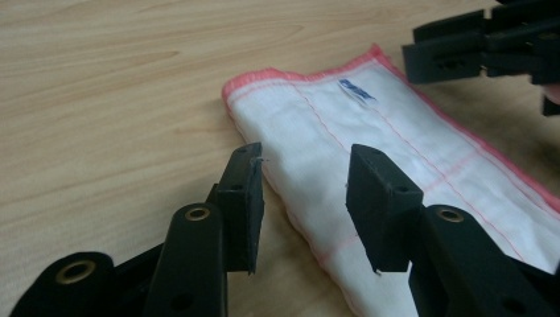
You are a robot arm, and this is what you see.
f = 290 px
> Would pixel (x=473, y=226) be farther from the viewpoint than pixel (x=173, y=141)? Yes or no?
No.
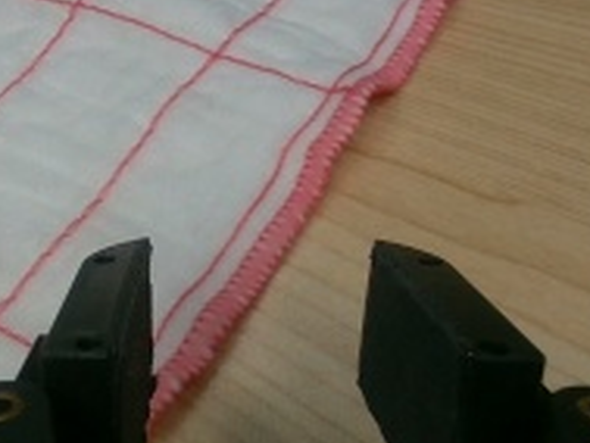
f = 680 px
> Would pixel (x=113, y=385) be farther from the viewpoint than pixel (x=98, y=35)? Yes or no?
No.
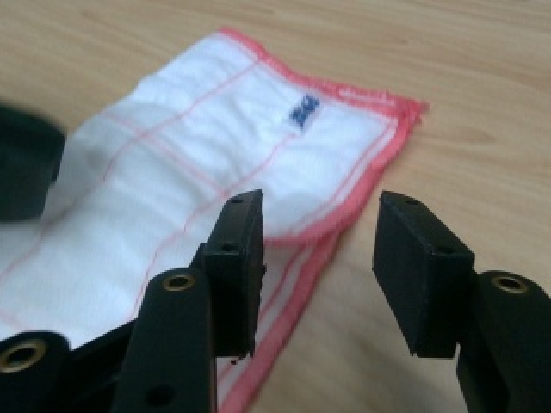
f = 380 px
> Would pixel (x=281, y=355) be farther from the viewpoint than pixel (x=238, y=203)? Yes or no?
Yes.
